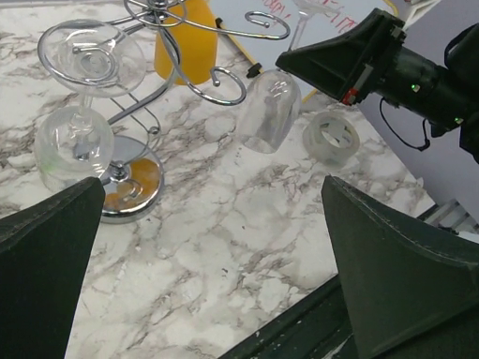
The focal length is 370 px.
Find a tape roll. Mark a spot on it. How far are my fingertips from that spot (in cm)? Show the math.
Where the fingertips would meet: at (213, 185), depth ≈ 14.9 cm
Tape roll: at (332, 141), depth ≈ 76.5 cm
Ahead = object depth - fingertip depth = 76.5 - 14.9 = 61.6 cm
Right of the fingertips ≈ 22.0 cm
Down from the fingertips ≈ -1.4 cm
Total distance = √(ahead² + right² + down²) = √(61.6² + 22.0² + (-1.4)²) = 65.4 cm
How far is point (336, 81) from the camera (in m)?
0.402
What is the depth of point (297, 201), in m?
0.670
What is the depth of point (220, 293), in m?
0.525
